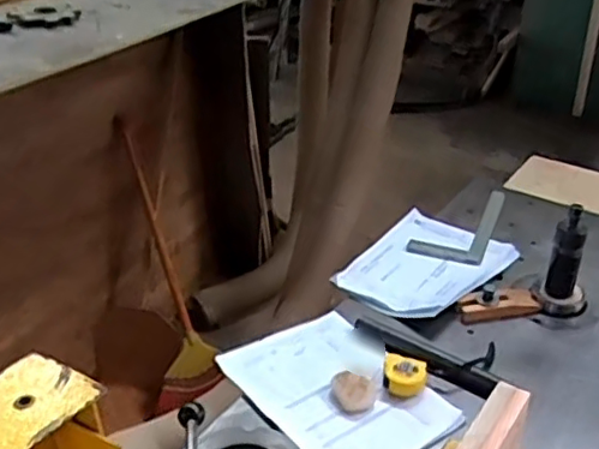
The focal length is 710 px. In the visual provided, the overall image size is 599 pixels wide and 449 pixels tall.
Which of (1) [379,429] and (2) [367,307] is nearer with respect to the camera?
(1) [379,429]

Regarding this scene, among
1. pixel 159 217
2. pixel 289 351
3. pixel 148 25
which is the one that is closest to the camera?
pixel 289 351

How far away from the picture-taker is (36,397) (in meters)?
0.47

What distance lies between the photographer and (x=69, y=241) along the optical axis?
2.11 meters

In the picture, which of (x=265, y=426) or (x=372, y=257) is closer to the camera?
(x=265, y=426)

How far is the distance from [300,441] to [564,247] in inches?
21.36

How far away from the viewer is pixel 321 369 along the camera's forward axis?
1.02 meters

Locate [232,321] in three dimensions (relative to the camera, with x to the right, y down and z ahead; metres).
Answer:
(-0.237, 0.354, 2.641)

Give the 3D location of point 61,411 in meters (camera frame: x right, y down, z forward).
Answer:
(-0.146, 0.117, 0.465)

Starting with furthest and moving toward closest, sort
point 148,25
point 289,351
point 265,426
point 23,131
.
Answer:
1. point 23,131
2. point 148,25
3. point 289,351
4. point 265,426

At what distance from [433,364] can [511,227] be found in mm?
535

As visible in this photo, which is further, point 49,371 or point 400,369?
point 400,369

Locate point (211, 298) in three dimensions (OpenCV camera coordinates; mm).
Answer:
(-308, 268, 2627)

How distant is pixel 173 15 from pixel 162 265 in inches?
44.65

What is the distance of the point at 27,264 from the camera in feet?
6.53

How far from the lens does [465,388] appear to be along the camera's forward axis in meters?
0.97

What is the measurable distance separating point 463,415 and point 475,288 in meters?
0.28

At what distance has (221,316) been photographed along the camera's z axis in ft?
8.69

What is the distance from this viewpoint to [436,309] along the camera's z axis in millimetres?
1115

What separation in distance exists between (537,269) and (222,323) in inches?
60.40

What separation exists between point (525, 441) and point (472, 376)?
0.441 ft

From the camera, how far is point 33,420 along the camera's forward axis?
45.9 cm

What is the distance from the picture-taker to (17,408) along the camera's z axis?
468 millimetres
